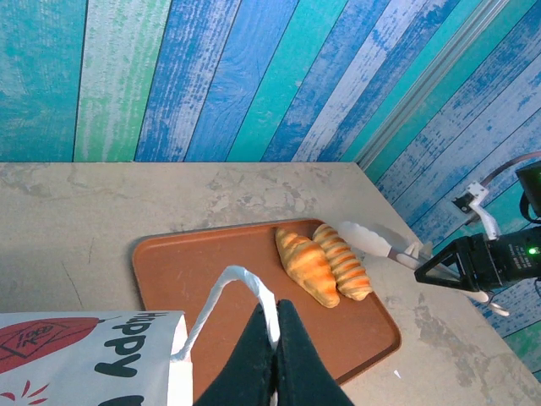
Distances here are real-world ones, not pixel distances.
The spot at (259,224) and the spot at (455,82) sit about 59.8 cm from each other.
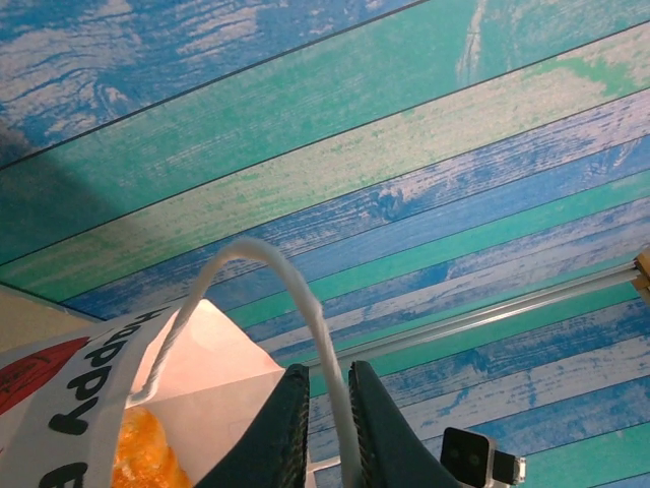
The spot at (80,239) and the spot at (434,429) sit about 83.3 cm from each other.
